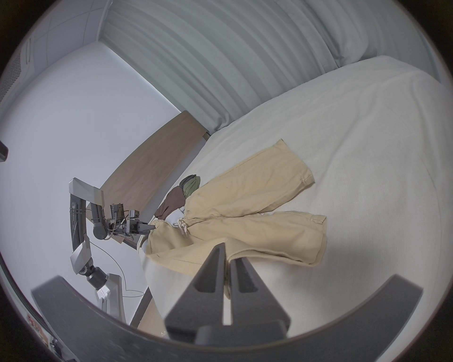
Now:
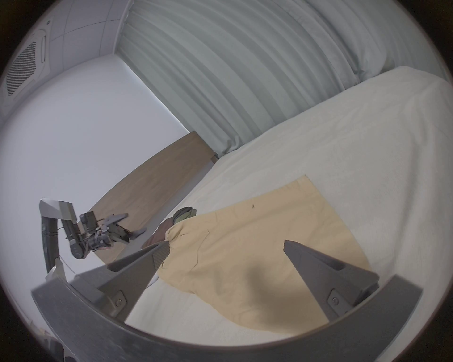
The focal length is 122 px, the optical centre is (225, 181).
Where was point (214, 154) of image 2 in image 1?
[205, 131]
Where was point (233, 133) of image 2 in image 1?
[224, 111]
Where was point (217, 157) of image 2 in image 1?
[209, 134]
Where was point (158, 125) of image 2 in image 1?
[151, 108]
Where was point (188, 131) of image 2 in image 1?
[180, 111]
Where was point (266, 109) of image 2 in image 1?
[254, 89]
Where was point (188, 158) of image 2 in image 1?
[183, 137]
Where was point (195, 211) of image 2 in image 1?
[199, 177]
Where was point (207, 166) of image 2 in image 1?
[200, 142]
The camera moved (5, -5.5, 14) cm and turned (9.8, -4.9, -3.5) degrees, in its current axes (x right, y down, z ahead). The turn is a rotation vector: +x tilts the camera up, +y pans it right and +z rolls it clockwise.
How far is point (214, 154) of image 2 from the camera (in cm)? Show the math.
In image 1: (205, 131)
Lens distortion: small
Corrected for the turn = (205, 131) rotated by (-9.8, 4.9, 3.5) degrees = (219, 154)
Disparity in x = 219 - 214 = 5 px, too small to triangulate
Depth ~ 142.7 cm
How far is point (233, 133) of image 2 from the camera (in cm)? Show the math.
In image 1: (224, 111)
Lens distortion: too large to triangulate
Depth ~ 119.9 cm
